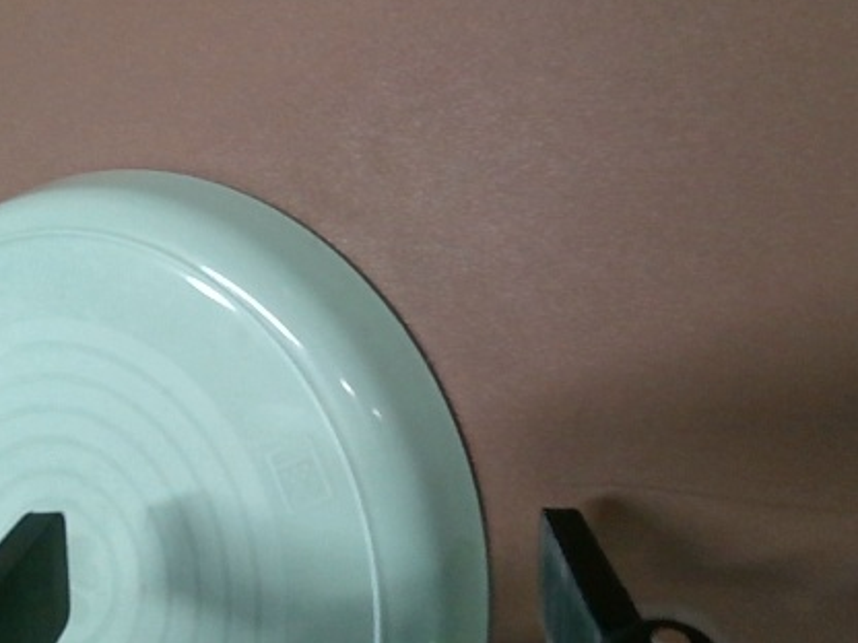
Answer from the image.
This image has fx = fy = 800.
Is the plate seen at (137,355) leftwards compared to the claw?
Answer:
yes
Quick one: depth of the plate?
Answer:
approx. 175 mm
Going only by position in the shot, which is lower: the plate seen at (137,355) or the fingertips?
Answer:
the fingertips
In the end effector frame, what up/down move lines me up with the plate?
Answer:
up: 33 mm
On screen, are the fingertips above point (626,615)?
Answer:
yes
